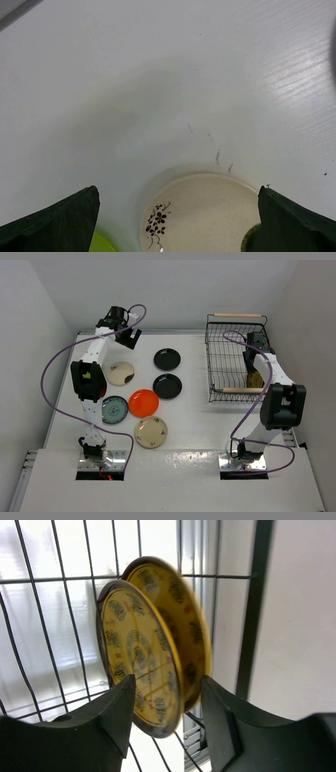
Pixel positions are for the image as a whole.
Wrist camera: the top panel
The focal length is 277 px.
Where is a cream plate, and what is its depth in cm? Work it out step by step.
Location: (197, 236)
Edges: (139, 238), (244, 235)
Apparent size = √((244 − 139)² + (238 − 235)²) = 105 px
True size ≈ 11.3 cm
Distance from the camera = focal length × true size / apparent size = 277 × 11.3 / 105 = 29.8 cm
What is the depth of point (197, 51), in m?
0.26
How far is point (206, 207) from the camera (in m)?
0.29
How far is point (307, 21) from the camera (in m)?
0.23
